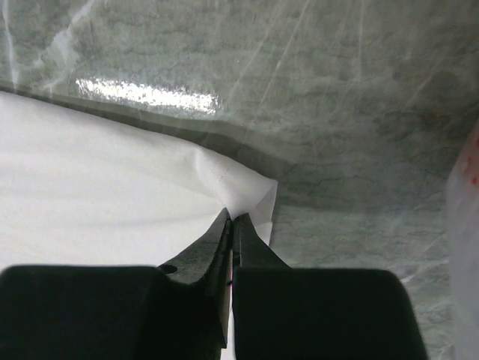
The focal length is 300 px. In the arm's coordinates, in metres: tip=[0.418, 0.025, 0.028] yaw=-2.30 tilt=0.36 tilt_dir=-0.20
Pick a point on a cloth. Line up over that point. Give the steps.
Cloth: pixel (112, 180)
Going straight down, the gripper lands at: (238, 204)
Error right in the image ≈ -0.075 m
Error up in the image ≈ 0.004 m
Image right, in the arm's axes = (cos(yaw), sin(yaw)) = (cos(-2.30), sin(-2.30)) = (-0.666, -0.746)
Image up, in the arm's axes = (-sin(yaw), cos(yaw)) = (0.746, -0.666)
Move = error right * image right + error up * image up = -0.075 * (-0.666, -0.746) + 0.004 * (0.746, -0.666) = (0.053, 0.053) m
New position = tip + move = (0.418, 0.025) + (0.053, 0.053) = (0.471, 0.078) m
Length of the move = sqrt(0.053^2 + 0.053^2) = 0.075 m
Lined up already (within 0.02 m)? 0.075 >= 0.02, so no
